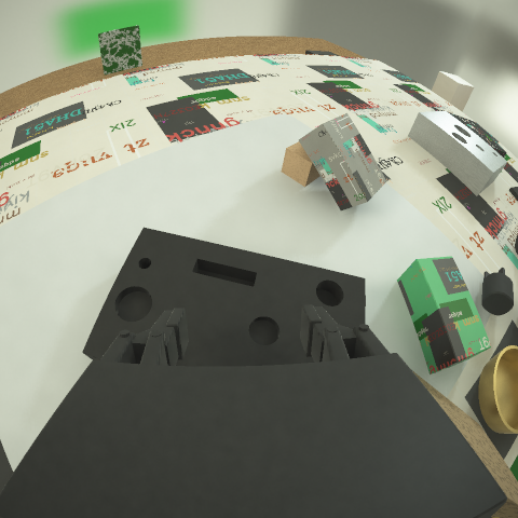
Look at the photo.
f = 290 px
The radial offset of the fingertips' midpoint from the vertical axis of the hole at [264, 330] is 1.6 centimeters.
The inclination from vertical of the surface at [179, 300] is 90°.
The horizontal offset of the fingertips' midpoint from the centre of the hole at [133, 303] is 7.4 centimeters.
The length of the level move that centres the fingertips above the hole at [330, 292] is 7.1 centimeters.
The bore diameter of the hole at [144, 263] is 0.9 centimeters.
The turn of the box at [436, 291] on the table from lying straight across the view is 81°.
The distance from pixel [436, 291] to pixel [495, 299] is 10.7 centimeters.
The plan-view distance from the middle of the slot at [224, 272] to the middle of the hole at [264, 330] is 4.9 centimeters.
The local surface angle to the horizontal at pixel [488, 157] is 0°.
